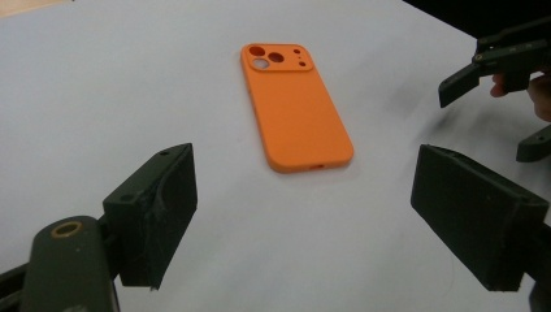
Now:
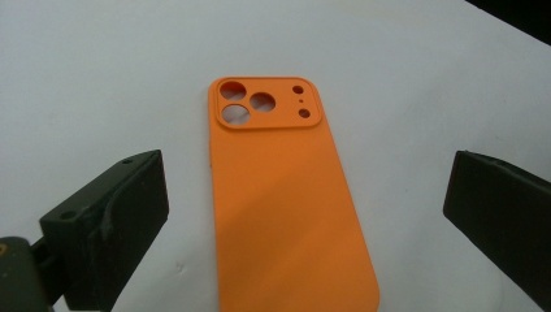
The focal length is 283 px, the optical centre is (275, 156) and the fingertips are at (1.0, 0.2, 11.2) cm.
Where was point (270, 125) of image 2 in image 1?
[283, 69]
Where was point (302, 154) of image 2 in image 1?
[303, 84]
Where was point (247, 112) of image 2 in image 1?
[267, 62]
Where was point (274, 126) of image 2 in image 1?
[285, 70]
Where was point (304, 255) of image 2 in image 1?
[310, 131]
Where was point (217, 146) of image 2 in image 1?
[253, 80]
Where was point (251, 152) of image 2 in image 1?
[273, 83]
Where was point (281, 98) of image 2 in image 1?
[287, 55]
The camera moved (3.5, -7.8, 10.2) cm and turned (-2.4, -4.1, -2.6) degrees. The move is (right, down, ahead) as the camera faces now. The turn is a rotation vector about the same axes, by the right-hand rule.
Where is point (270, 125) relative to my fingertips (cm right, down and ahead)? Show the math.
Same point in image 1: (283, 69)
Lens distortion: small
Without the rotation = (283, 69) rotated by (2.4, 4.1, 2.6) degrees = (308, 56)
Shift in y = 56 - 125 = -69 px
Pixels from centre = 56 - 156 = -100 px
Depth = (focal length × move down - pixels from centre × move ahead) / shift = (283 × (-7.8) - (-100) × 10.2) / (-69) = (-2207.4 - (-1020)) / (-69) = -1187.4 / (-69) = 17.2 cm
Right of the camera = (x - centre x) × depth / focal length = (270 - 275) × 17.2 / 283 = -0.3 cm
Down from the camera = (y - centre y) × depth / focal length = (125 - 156) × 17.2 / 283 = -1.9 cm
From the fingertips = (right, down, depth) - fingertips = (-0.3, -1.9, 17.2) - (1.0, 0.2, 11.2) = (-1.3, -2.1, 6.0) cm
Would closing now pinch that exact spot? no
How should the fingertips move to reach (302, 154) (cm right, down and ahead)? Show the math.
Same point in image 1: (303, 84)
Lens distortion: small
Without the rotation = (303, 84) rotated by (2.4, 4.1, 2.6) degrees = (328, 72)
Shift in y = 72 - 154 = -82 px
Pixels from centre = 72 - 156 = -84 px
Depth = (focal length × move down - pixels from centre × move ahead) / shift = (283 × (-7.8) - (-84) × 10.2) / (-82) = (-2207.4 - (-856.8)) / (-82) = -1350.6 / (-82) = 16.5 cm
Right of the camera = (x - centre x) × depth / focal length = (302 - 275) × 16.5 / 283 = 1.6 cm
Down from the camera = (y - centre y) × depth / focal length = (154 - 156) × 16.5 / 283 = -0.1 cm
From the fingertips = (right, down, depth) - fingertips = (1.6, -0.1, 16.5) - (1.0, 0.2, 11.2) = (0.6, -0.3, 5.3) cm
Would closing now pinch that exact spot? no
